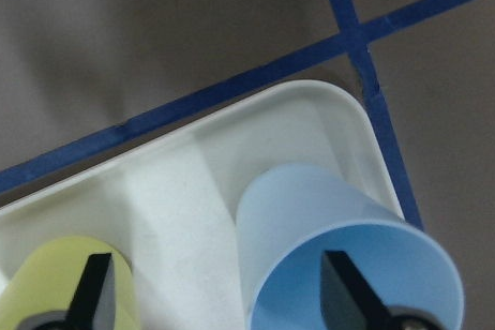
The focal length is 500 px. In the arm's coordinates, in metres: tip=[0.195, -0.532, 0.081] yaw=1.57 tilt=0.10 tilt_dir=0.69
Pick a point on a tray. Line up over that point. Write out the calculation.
Tray: at (175, 180)
Spot straight below the gripper: (193, 181)
Offset right in the image ~ -0.009 m
Offset up in the image ~ 0.001 m
Image right, in the arm's axes = (cos(yaw), sin(yaw)) = (cos(1.57), sin(1.57)) = (0.001, 1.000)
Image up, in the arm's axes = (-sin(yaw), cos(yaw)) = (-1.000, 0.001)
Move = offset right * image right + offset up * image up = -0.009 * (0.001, 1.000) + 0.001 * (-1.000, 0.001) = (-0.001, -0.009) m
Goal = tip + move = (0.195, -0.532) + (-0.001, -0.009) = (0.194, -0.541) m
Length of the move = sqrt((-0.001)**2 + (-0.009)**2) = 0.009 m
Lined up before moving (within 0.02 m)? 0.009 < 0.02, so yes
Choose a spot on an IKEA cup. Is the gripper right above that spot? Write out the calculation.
IKEA cup: at (303, 228)
Spot straight below the gripper: (193, 181)
Offset right in the image ~ 0.031 m
Offset up in the image ~ 0.010 m (as if seen from straight overhead; perspective puts the point's pixel below the landing spot)
Image right, in the arm's axes = (cos(yaw), sin(yaw)) = (cos(1.57), sin(1.57)) = (0.001, 1.000)
Image up, in the arm's axes = (-sin(yaw), cos(yaw)) = (-1.000, 0.001)
Move = offset right * image right + offset up * image up = 0.031 * (0.001, 1.000) + 0.010 * (-1.000, 0.001) = (-0.010, 0.031) m
Goal = tip + move = (0.195, -0.532) + (-0.010, 0.031) = (0.185, -0.501) m
Length of the move = sqrt((-0.010)**2 + 0.031**2) = 0.033 m
Lined up (within 0.02 m)? 0.033 >= 0.02, so no
